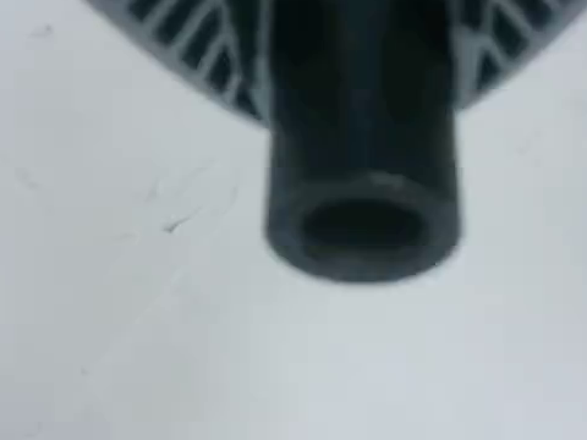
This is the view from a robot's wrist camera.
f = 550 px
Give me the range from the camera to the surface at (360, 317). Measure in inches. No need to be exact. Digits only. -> 10
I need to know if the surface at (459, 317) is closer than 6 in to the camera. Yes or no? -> No.
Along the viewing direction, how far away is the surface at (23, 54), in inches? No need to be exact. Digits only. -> 8
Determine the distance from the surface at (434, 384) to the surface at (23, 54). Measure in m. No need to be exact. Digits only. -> 0.23
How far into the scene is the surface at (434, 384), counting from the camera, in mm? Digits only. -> 271
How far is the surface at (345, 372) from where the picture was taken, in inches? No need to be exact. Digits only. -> 10
